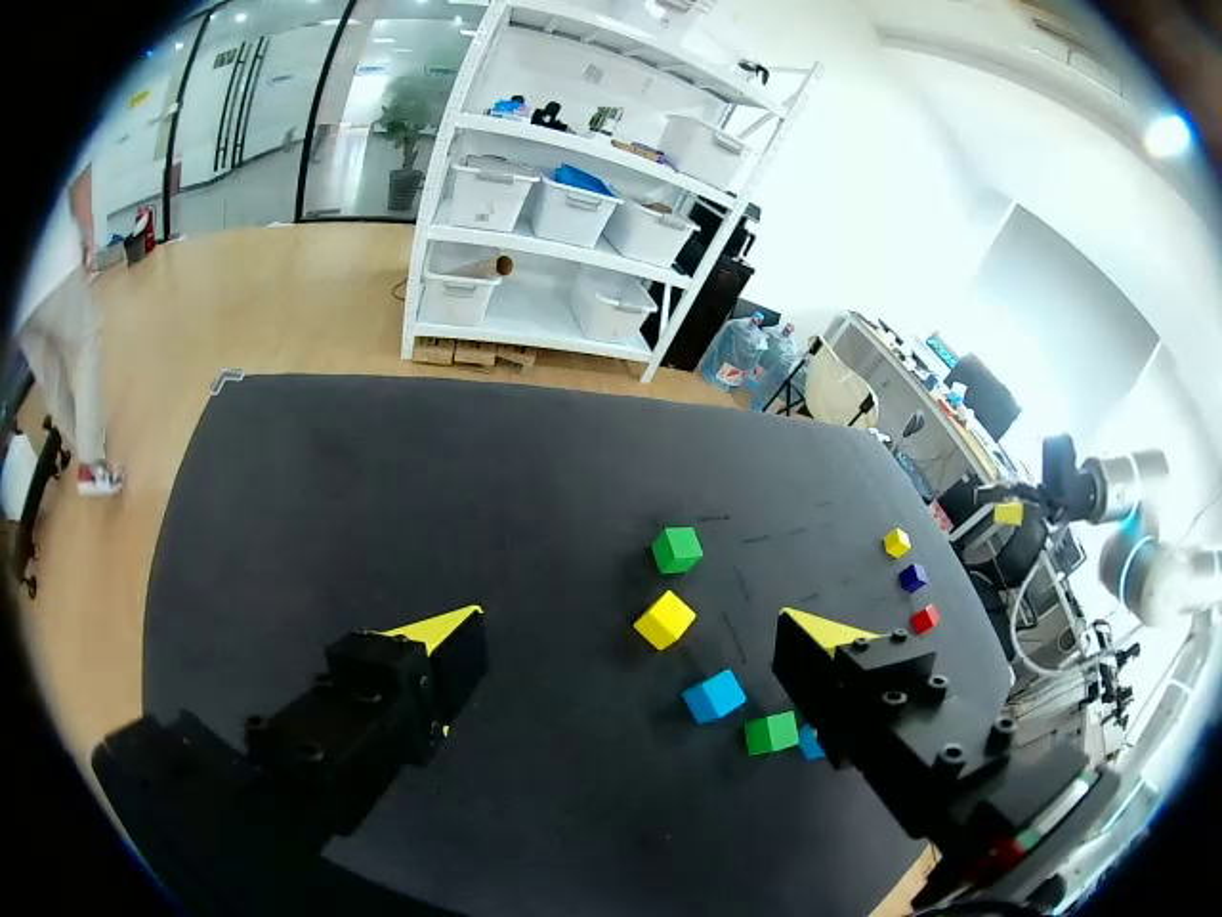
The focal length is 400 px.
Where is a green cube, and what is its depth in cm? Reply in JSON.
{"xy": [676, 549], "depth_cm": 33.0}
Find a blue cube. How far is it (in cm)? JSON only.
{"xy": [718, 696], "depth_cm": 25.1}
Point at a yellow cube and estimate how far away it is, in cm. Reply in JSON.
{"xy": [669, 616], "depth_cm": 28.3}
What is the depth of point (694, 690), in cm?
25.8
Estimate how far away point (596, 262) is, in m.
1.349
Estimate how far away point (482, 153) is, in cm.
117.8
